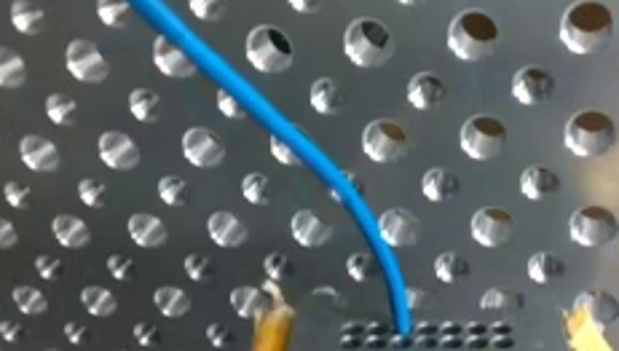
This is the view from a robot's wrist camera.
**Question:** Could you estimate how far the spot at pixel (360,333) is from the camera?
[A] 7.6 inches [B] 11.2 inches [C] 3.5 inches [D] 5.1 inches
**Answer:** D

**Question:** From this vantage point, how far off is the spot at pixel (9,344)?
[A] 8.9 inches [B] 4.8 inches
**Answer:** A

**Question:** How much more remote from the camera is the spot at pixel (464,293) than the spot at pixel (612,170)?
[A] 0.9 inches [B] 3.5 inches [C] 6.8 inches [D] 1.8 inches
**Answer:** A

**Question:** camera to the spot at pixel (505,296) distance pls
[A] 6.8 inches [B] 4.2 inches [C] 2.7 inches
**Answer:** A

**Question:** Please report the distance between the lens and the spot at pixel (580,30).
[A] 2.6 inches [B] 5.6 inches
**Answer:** B

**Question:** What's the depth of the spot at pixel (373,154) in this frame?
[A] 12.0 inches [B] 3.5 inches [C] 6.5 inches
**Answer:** C

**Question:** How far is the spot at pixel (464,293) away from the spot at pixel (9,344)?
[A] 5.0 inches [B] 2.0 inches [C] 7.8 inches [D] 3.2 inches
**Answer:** A

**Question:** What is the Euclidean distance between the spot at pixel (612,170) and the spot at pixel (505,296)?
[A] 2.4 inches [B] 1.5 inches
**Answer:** B

